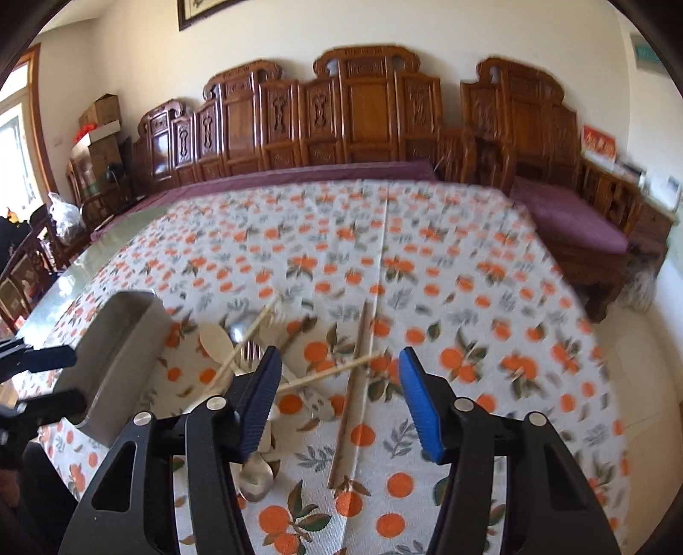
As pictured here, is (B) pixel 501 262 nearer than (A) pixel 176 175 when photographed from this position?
Yes

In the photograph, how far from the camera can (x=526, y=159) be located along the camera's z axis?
95.1 cm

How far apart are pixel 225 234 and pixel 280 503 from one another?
18.98 inches

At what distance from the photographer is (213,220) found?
56.3 cm

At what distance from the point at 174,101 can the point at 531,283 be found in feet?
6.623

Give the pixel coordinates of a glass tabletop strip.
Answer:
(87, 279)

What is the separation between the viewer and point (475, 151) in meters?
0.581

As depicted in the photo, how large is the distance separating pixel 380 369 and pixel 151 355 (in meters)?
0.271

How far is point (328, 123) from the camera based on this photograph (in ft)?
3.671

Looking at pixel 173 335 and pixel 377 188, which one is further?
pixel 377 188

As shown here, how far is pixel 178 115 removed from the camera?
47.32 inches

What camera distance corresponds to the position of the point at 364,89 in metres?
1.000

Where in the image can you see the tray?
(115,354)

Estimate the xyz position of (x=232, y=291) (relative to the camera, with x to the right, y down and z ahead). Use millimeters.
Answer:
(-153, 4, 353)

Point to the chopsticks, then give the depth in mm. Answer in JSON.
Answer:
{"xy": [354, 375], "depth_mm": 240}

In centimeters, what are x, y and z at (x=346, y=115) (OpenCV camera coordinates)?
(2.9, -84.4, 108.2)

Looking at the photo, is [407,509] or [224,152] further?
[224,152]

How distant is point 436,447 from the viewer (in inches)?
2.53

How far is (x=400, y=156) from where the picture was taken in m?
1.130

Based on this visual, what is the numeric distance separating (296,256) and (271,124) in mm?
1163
